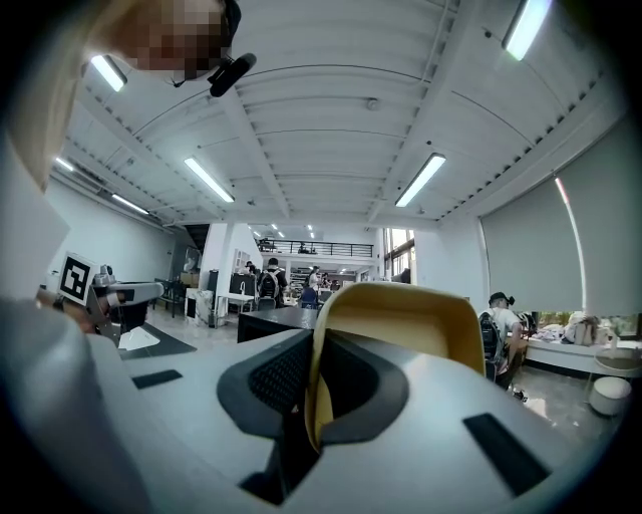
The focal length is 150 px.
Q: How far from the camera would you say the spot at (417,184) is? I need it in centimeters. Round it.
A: 172 centimeters
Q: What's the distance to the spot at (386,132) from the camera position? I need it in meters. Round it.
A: 1.40 meters
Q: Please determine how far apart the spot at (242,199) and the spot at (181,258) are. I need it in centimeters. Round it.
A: 300 centimeters
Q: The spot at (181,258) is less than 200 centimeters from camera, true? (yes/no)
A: No
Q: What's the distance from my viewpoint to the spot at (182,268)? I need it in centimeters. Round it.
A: 379 centimeters
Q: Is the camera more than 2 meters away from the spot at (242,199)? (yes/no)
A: Yes
